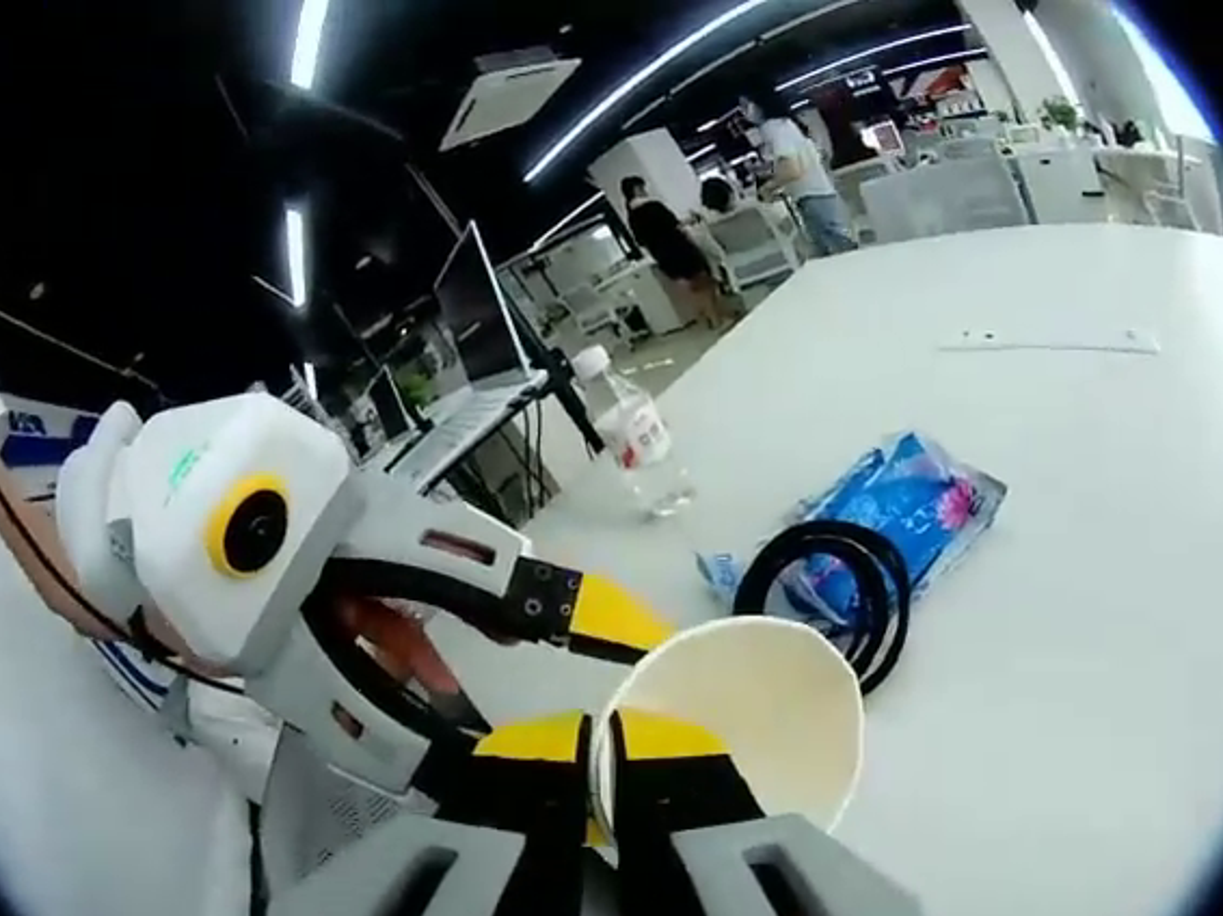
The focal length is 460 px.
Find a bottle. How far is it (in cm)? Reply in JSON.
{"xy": [625, 415], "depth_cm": 39.8}
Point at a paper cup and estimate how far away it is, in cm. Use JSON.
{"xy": [761, 681], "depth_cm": 10.9}
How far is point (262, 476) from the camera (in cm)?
8.7
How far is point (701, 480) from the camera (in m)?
0.472
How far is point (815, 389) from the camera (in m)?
0.482
